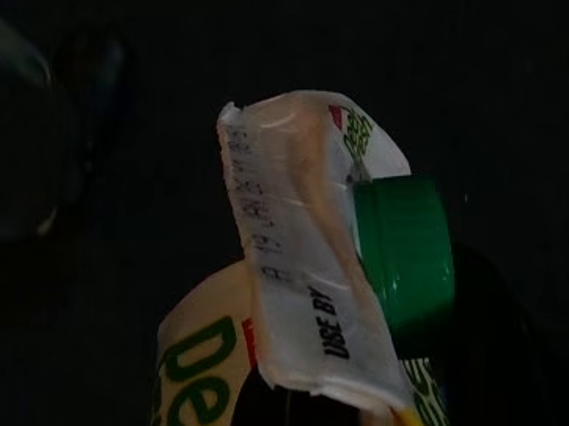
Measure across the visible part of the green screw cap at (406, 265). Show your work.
Physical span ≈ 2.5 cm
Opposite edges: (396, 179), (418, 355)
Span in the image = √((418 - 396)² + (355 - 179)²) = 177 px
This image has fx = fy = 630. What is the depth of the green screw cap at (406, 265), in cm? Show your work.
Distance from the camera = focal length × physical span / span in the image = 630 × 2.5 / 177 = 8.9 cm
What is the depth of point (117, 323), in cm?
62.8
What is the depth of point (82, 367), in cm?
63.0
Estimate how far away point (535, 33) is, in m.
0.665
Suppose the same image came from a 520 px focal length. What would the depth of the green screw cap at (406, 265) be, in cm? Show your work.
Distance from the camera = focal length × physical span / span in the image = 520 × 2.5 / 177 = 7.3 cm
